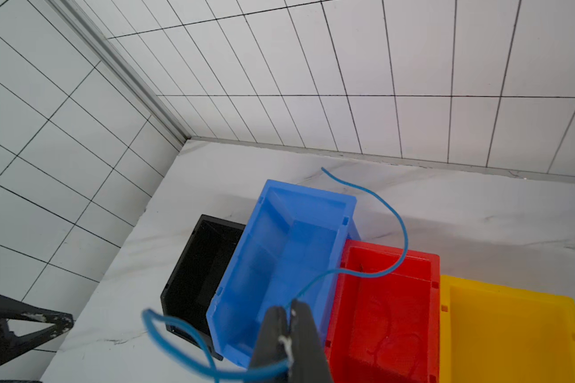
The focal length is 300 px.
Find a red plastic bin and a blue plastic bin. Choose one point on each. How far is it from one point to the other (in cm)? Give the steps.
Red plastic bin: pixel (383, 324), depth ≈ 41.1 cm
Blue plastic bin: pixel (300, 226), depth ≈ 54.5 cm
Gap across the image ≈ 14.4 cm
Depth gap = 54.5 − 41.1 = 13.4 cm
Straight-line distance = √(gap across the image² + depth gap²) = √(14.4² + 13.4²) = 19.7 cm
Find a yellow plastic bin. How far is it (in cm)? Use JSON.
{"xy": [513, 369], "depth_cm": 34.0}
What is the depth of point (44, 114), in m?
0.590
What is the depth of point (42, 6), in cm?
57.5
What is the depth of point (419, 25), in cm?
36.3
